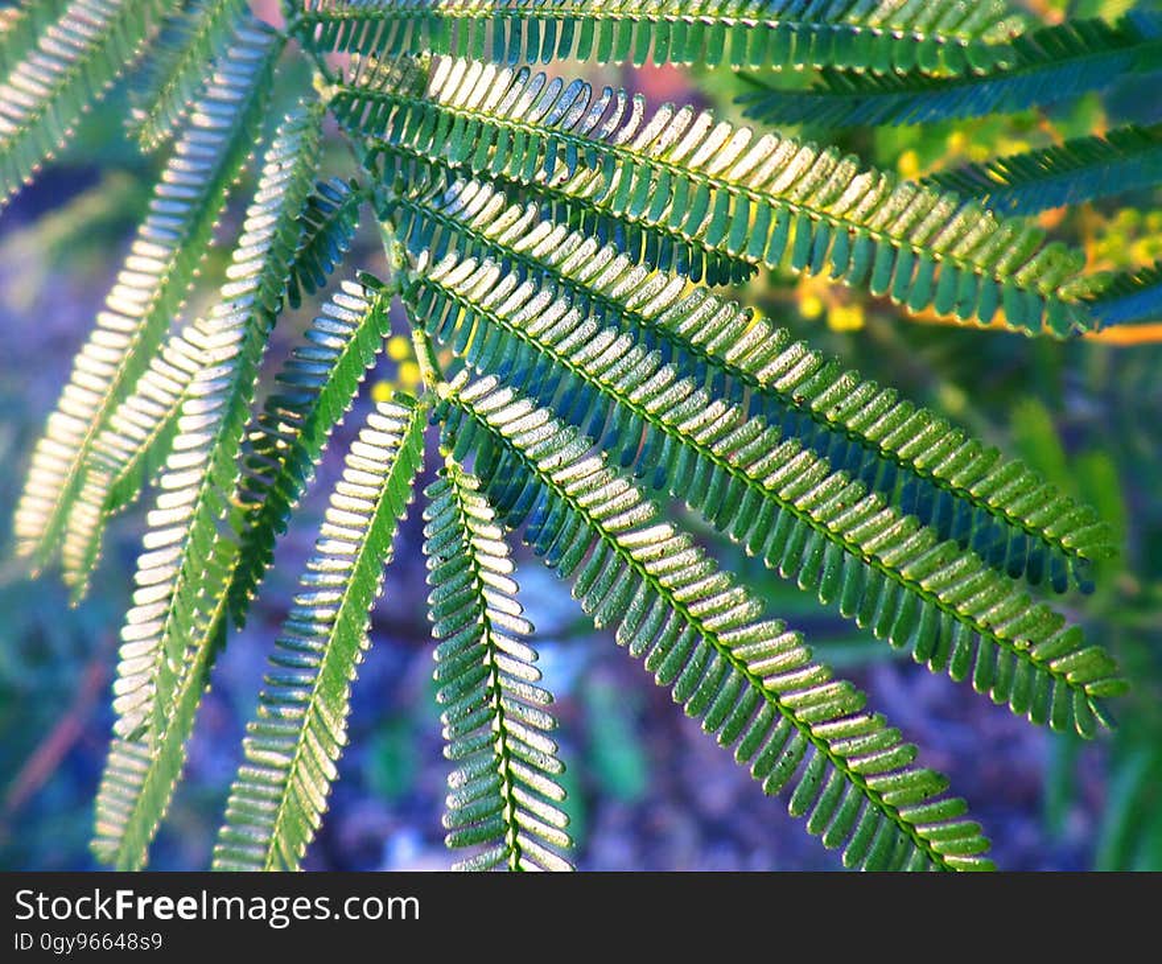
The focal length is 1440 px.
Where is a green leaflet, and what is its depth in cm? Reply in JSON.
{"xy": [200, 511], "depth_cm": 8.3}
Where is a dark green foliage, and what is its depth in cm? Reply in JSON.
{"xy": [712, 641], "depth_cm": 7.5}
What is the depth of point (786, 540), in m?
0.076
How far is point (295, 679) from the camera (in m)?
0.082
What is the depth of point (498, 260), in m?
0.084
